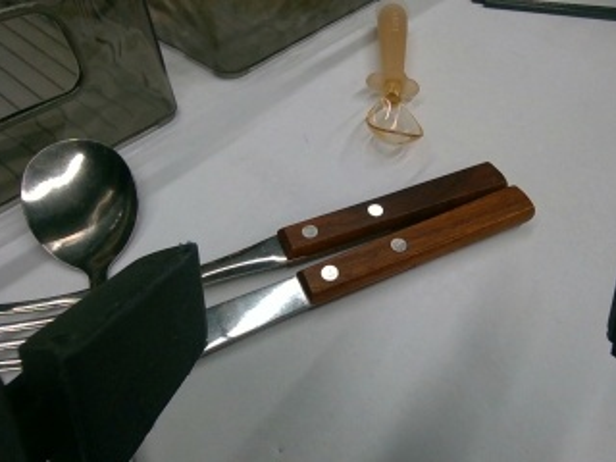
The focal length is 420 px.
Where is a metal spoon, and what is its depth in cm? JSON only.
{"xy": [77, 197], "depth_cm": 14.7}
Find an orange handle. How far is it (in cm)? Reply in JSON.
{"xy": [391, 77], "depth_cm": 21.5}
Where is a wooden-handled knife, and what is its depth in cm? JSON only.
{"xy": [424, 239], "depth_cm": 15.5}
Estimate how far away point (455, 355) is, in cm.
14.0
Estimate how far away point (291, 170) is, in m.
0.18
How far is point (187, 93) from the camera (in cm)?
20.8
